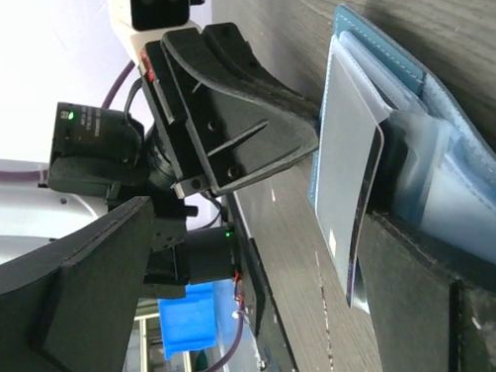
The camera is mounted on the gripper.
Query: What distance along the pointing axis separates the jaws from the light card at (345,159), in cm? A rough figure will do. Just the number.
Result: 1
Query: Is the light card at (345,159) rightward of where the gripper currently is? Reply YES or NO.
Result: YES
